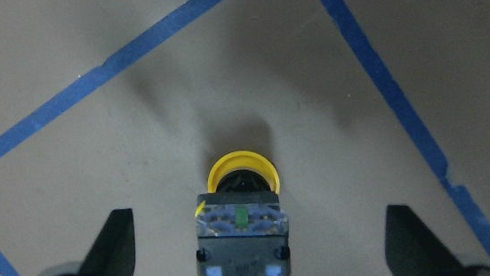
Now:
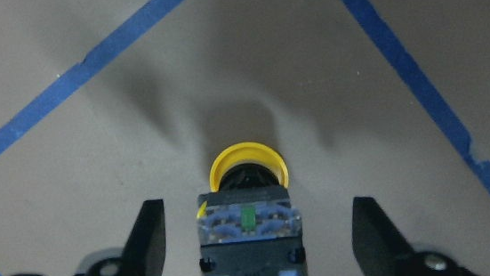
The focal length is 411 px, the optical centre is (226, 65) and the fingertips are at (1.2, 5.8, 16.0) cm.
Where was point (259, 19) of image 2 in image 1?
[263, 43]
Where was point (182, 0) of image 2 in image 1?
[197, 17]
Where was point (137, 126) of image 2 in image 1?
[146, 129]
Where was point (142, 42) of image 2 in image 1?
[158, 51]
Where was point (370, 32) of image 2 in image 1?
[362, 60]
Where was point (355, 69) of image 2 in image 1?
[346, 91]
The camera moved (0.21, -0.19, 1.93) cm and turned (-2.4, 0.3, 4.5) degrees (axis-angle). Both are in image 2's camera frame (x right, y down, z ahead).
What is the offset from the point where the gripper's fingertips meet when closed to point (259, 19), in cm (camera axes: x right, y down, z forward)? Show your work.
In image 1: (263, 43)
Lens distortion: small
Corrected for the turn = (263, 43) rotated by (2.4, -0.3, -4.5) degrees = (258, 23)
Parallax in y = 23 - 19 = 4 px, too small to triangulate
Depth ≈ 18.6 cm
Right of the camera = (x - centre x) × depth / focal length = (259 - 226) × 18.6 / 411 = 1.5 cm
Down from the camera = (y - centre y) × depth / focal length = (19 - 65) × 18.6 / 411 = -2.1 cm
From the fingertips = (right, down, depth) - fingertips = (1.5, -2.1, 18.6) - (1.2, 5.8, 16.0) = (0.3, -7.9, 2.6) cm
If I closed now, would that point be between the fingertips? no
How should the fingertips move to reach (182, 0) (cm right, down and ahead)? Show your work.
In image 1: (197, 17)
Lens distortion: small
Corrected for the turn = (197, 17) rotated by (2.4, -0.3, -4.5) degrees = (190, 2)
Parallax in x = 190 - 182 = 8 px, too small to triangulate
Depth ≈ 18.6 cm
Right of the camera = (x - centre x) × depth / focal length = (182 - 226) × 18.6 / 411 = -2.0 cm
Down from the camera = (y - centre y) × depth / focal length = (0 - 65) × 18.6 / 411 = -2.9 cm
From the fingertips = (right, down, depth) - fingertips = (-2.0, -2.9, 18.6) - (1.2, 5.8, 16.0) = (-3.2, -8.7, 2.6) cm
If I closed now, would that point be between the fingertips? no
